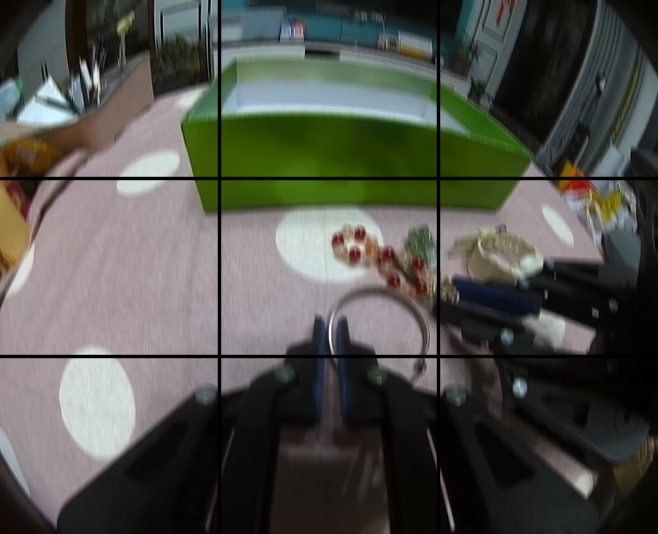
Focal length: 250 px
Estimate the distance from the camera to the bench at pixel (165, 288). Looks like 0.130 m.
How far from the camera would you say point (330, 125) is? 0.129 m from the camera.
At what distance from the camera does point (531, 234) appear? Close to 0.213 m.
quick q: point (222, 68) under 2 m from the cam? Yes.
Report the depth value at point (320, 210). 0.182 m, roughly.
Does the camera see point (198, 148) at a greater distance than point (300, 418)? Yes.
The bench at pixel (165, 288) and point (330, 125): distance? Roughly 0.137 m in a straight line.
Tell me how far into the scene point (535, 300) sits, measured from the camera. Point (535, 300) sits about 0.102 m away.
